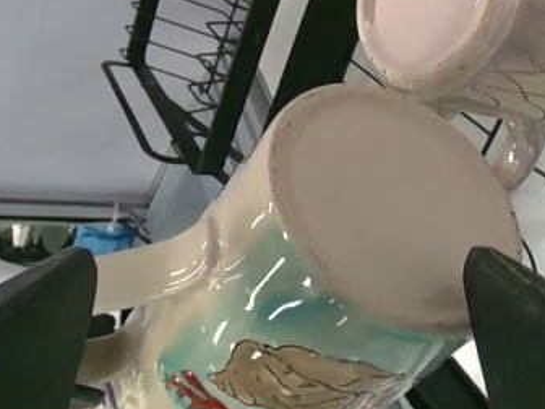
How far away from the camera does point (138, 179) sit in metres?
0.833

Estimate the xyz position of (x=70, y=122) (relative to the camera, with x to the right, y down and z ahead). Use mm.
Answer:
(-228, -93, 723)

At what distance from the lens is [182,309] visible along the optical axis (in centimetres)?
17.5

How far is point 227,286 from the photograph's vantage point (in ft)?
0.522

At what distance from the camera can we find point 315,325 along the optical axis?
0.151 metres

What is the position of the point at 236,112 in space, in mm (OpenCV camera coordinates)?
(-23, -60, 414)

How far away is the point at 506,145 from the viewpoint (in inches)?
11.51

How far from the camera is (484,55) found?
20.6cm

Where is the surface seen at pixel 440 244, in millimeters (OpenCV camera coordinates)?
(42, 10, 157)

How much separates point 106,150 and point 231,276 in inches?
25.58

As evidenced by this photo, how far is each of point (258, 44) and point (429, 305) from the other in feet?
0.902

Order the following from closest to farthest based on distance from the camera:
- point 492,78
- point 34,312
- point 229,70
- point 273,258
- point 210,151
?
point 34,312 < point 273,258 < point 492,78 < point 229,70 < point 210,151

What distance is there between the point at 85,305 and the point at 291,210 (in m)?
0.050

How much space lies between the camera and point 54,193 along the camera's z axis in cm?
80.8

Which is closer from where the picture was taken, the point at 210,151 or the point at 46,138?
the point at 210,151

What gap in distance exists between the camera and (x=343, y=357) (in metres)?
0.157

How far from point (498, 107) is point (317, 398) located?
140mm

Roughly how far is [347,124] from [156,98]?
1.276 feet

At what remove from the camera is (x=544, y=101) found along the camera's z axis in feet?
0.796

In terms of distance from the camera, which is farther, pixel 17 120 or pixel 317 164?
pixel 17 120

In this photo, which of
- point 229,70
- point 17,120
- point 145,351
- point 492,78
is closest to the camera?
point 145,351

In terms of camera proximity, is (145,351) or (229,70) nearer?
(145,351)

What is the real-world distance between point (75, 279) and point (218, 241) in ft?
0.129
